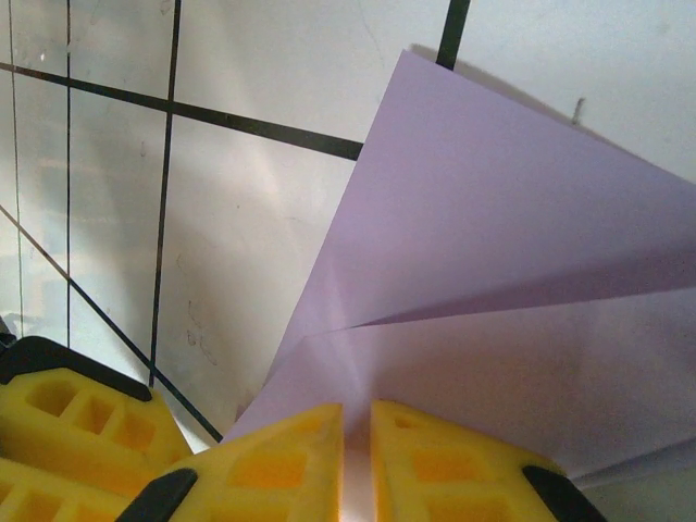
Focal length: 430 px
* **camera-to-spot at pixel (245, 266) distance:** 12.3 centimeters
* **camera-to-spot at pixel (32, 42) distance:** 23.0 centimeters
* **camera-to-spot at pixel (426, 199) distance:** 8.2 centimeters
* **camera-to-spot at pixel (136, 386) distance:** 13.0 centimeters
